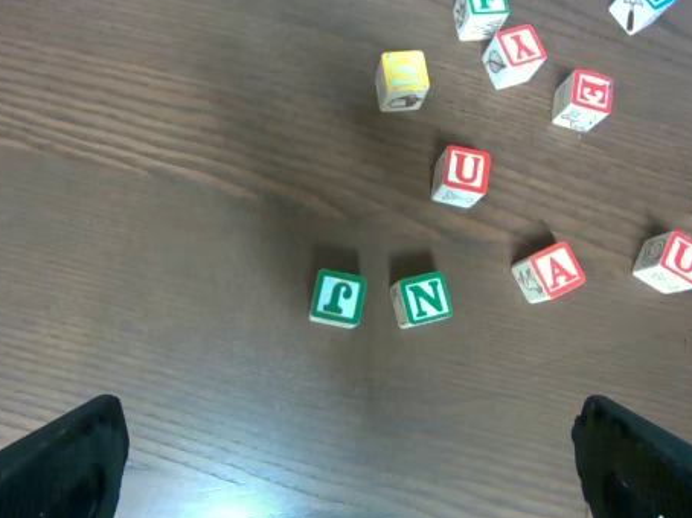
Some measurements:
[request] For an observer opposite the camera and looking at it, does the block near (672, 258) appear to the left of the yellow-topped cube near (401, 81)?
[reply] yes
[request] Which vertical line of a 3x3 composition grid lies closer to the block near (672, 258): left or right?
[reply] right
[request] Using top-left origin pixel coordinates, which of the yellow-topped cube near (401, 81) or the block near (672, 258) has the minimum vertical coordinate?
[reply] the yellow-topped cube
